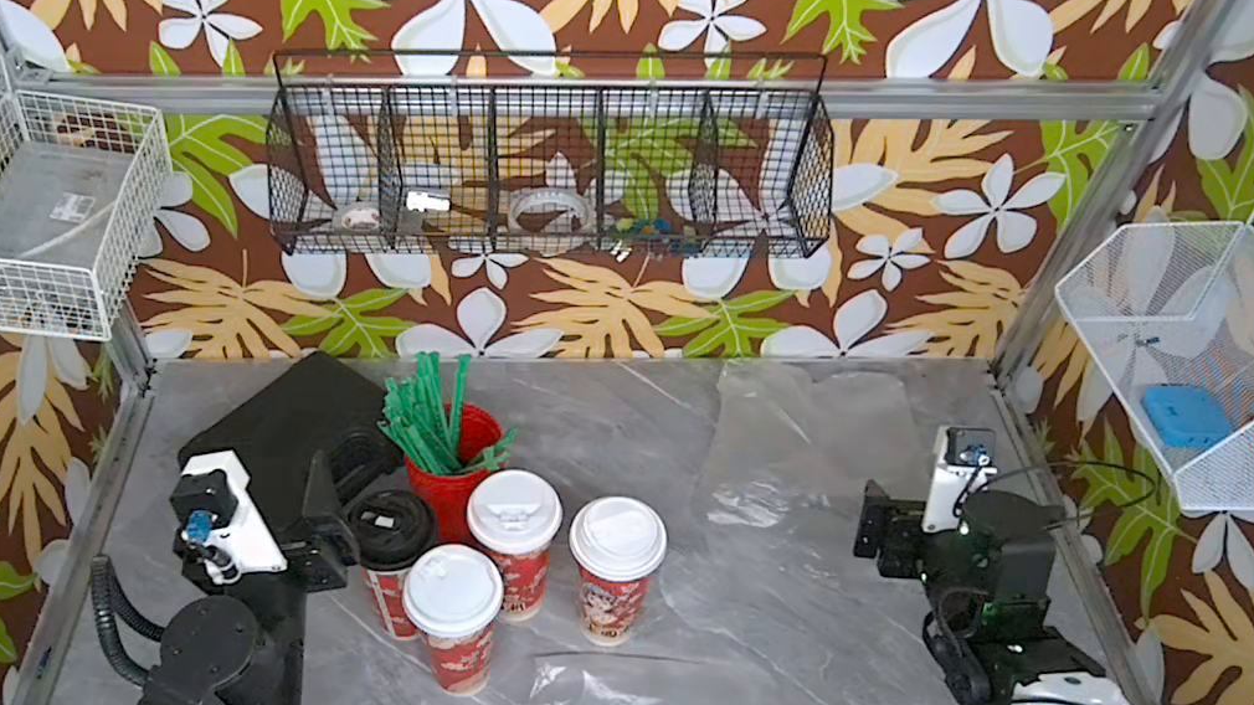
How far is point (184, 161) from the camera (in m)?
1.03
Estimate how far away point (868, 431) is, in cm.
111.2
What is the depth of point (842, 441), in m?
1.09
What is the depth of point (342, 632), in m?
0.98
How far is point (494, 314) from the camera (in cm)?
121.1
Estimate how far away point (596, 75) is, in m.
0.94
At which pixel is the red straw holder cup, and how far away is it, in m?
(477, 427), 0.981 m
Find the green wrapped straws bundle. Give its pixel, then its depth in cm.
(428, 427), 97.0 cm
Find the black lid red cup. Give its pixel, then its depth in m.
(385, 529), 0.849 m
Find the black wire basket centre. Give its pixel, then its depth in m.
(617, 150), 0.974 m
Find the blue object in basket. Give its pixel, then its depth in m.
(1183, 416), 0.818 m
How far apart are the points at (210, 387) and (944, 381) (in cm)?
98.1
